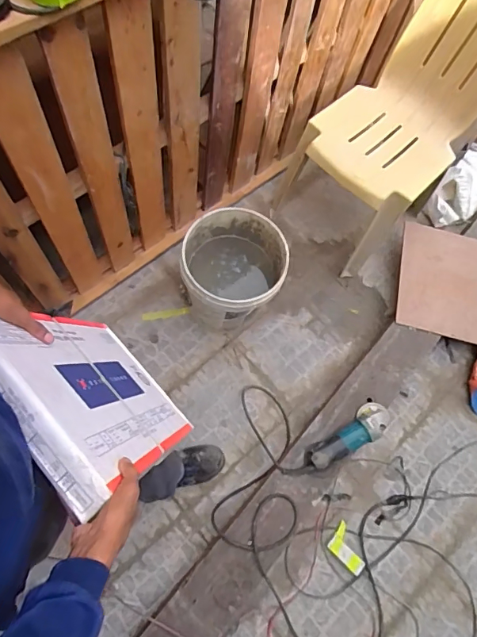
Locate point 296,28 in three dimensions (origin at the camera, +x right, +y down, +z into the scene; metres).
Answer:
(0.154, -0.770, 1.189)

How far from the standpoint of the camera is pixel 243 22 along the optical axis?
1.072 meters

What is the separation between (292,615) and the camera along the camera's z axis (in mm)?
1273

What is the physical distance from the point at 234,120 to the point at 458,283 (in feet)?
3.069

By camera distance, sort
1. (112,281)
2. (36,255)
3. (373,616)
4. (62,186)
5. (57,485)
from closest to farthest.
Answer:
(57,485), (62,186), (36,255), (373,616), (112,281)

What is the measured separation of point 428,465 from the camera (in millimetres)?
1460

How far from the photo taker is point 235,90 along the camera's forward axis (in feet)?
4.095

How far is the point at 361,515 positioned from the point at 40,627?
1179 millimetres

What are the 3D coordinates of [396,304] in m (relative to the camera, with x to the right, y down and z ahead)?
(0.560, -0.052, 1.634)

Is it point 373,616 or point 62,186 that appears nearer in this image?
point 62,186

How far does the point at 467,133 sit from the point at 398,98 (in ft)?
0.763

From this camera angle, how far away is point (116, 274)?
4.978 feet

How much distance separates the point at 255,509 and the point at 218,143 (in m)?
1.096

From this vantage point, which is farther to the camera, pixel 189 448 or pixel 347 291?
pixel 347 291

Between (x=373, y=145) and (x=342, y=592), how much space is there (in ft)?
4.215

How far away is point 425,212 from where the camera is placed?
1.770 m

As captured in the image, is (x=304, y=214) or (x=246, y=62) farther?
(x=304, y=214)

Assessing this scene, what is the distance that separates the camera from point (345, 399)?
1408 millimetres

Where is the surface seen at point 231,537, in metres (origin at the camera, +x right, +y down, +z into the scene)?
(-0.019, 0.572, 1.211)

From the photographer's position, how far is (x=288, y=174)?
180.0 centimetres

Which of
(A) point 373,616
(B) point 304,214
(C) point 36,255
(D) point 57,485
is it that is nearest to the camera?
(D) point 57,485

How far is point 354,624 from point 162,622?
0.529 meters

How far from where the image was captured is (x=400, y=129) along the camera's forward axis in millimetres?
1410
